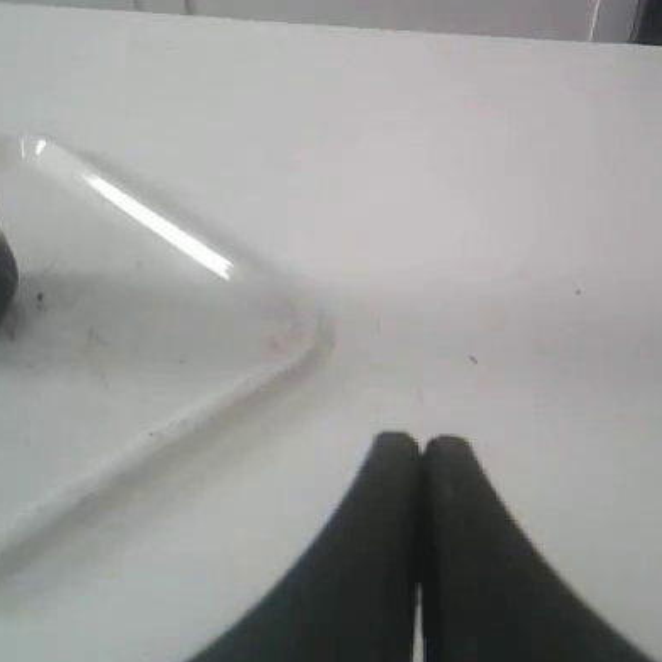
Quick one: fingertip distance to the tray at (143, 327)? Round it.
28 centimeters
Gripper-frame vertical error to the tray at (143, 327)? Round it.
8 centimeters down
